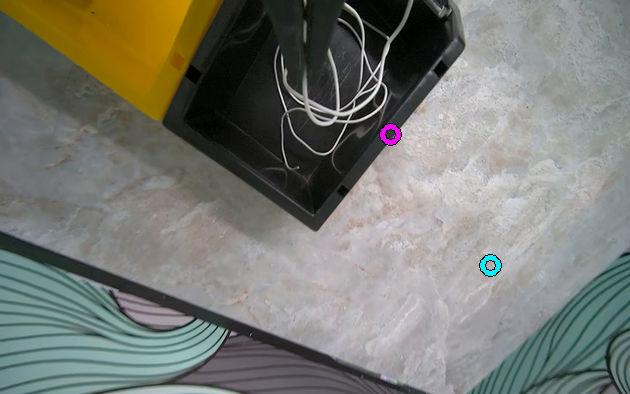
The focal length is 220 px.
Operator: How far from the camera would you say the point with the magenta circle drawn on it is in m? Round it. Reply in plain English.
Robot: The distance from the camera to the point with the magenta circle drawn on it is 0.14 meters.
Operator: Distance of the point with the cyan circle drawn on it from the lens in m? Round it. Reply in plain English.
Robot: From the lens, the point with the cyan circle drawn on it is about 0.28 meters away.
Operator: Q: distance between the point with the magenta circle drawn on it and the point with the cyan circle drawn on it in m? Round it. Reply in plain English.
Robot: The actual distance between the point with the magenta circle drawn on it and the point with the cyan circle drawn on it is close to 0.26 meters.
